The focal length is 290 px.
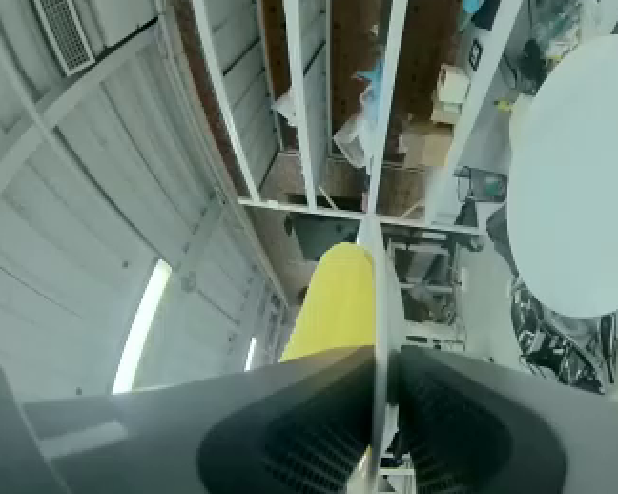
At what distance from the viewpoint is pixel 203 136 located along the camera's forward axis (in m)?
2.31

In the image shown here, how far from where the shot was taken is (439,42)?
4.161 feet

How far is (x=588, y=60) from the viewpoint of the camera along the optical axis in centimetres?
25.8

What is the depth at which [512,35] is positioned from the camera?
3.252 feet

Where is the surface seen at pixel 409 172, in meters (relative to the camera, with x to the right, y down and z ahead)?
(0.816, -0.617, 2.227)

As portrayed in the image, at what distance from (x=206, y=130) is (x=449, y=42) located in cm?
197.3

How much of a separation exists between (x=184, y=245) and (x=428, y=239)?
2452 millimetres

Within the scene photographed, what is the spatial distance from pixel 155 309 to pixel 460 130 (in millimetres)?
2204

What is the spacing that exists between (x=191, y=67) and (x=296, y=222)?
1.49 meters

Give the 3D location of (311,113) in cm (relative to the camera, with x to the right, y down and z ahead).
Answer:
(-0.9, -73.7, 151.9)

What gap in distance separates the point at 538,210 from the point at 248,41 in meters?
1.67

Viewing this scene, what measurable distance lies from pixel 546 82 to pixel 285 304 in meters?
5.39

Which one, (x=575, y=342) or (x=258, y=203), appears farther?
(x=258, y=203)

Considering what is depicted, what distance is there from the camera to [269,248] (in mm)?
4093

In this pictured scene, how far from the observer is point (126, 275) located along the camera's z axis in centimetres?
223.7

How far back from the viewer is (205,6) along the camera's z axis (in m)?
0.95

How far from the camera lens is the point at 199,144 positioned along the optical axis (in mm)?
2386

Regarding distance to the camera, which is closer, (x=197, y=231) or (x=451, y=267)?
(x=451, y=267)

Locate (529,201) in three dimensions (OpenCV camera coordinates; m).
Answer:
(0.447, -0.086, 0.471)

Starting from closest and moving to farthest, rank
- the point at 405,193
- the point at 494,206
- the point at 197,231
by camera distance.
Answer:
the point at 494,206, the point at 405,193, the point at 197,231

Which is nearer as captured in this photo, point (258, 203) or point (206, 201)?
point (258, 203)

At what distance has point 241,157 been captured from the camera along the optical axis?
1706mm

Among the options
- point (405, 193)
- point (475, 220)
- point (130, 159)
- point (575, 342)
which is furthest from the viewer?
point (405, 193)
